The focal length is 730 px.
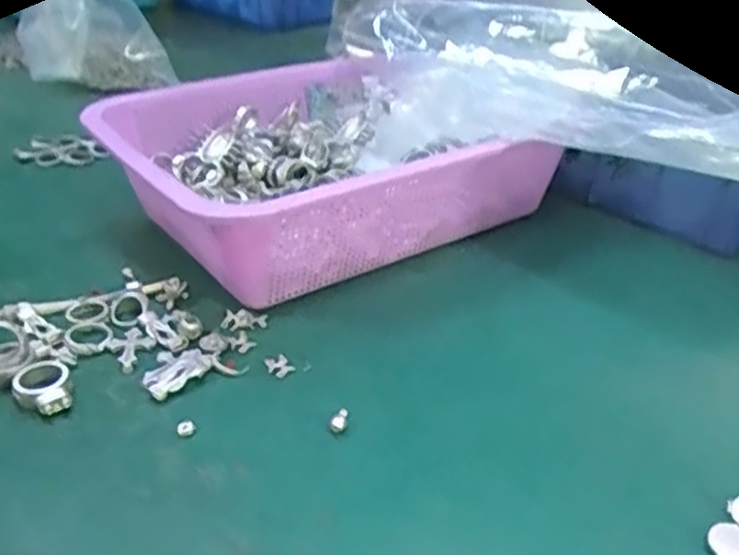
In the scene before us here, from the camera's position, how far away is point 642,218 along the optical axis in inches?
20.55

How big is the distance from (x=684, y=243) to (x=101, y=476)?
0.40m

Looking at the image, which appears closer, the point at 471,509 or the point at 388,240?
the point at 471,509

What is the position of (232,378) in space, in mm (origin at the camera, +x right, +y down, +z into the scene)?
(-70, 51, 371)

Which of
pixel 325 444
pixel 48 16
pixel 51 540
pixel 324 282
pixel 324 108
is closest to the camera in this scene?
pixel 51 540

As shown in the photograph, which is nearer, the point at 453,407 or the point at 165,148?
the point at 453,407

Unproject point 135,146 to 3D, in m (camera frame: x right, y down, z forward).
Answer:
(-0.163, -0.091, 0.505)

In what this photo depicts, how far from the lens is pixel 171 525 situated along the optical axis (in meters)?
0.29

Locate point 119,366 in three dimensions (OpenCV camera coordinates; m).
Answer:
(-0.130, 0.046, 0.376)

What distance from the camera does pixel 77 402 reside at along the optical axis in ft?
1.16

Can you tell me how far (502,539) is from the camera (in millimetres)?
291

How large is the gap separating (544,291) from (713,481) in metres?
0.16

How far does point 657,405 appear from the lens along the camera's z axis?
36.0 cm

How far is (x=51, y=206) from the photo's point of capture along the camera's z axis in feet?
1.75

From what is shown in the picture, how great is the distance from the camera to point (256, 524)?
0.958 ft

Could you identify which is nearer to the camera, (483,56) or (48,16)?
(483,56)

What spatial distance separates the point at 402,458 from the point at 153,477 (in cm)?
10.9

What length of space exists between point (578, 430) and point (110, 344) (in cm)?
24.5

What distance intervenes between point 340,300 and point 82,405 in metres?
0.16

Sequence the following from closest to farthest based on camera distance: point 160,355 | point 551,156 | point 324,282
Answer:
point 160,355, point 324,282, point 551,156

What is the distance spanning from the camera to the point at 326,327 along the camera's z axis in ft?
1.36

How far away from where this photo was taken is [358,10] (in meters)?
0.68

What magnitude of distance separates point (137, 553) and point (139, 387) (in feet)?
0.33
